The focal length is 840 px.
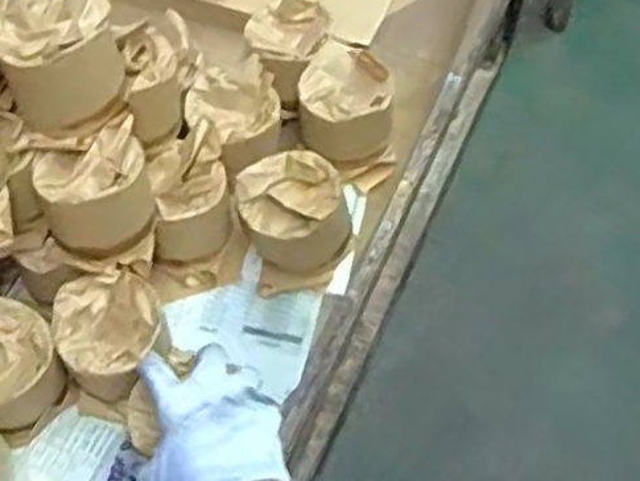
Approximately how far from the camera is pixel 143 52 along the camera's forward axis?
0.75m

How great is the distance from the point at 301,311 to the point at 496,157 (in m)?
1.40

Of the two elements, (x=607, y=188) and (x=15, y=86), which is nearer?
(x=15, y=86)

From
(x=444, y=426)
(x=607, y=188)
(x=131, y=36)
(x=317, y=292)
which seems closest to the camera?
(x=131, y=36)

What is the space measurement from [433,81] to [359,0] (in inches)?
5.33

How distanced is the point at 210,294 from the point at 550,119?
1.62 metres

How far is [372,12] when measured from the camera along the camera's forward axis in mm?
968

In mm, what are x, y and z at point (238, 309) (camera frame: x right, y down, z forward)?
(-80, 67, 808)

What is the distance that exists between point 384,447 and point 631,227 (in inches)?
39.55

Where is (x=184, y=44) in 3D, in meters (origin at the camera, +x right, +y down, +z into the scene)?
(-0.141, -0.203, 0.850)

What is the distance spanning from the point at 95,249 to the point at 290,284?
19.6 cm

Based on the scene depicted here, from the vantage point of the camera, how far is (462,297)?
199.2 cm

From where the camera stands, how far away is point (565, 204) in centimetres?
215.9

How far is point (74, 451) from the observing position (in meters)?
0.73

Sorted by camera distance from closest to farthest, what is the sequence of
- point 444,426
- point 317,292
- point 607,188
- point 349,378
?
point 317,292 → point 349,378 → point 444,426 → point 607,188

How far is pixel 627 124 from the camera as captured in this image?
7.884ft

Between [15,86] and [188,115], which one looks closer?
[15,86]

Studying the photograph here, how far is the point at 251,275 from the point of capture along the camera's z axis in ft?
2.70

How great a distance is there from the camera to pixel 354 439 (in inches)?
63.05

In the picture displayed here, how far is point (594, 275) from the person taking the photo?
2022mm

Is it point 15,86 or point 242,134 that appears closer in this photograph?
point 15,86

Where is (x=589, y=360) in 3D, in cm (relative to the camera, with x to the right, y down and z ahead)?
(57.0, 25.4, 189.3)

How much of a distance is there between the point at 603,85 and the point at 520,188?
1.902ft
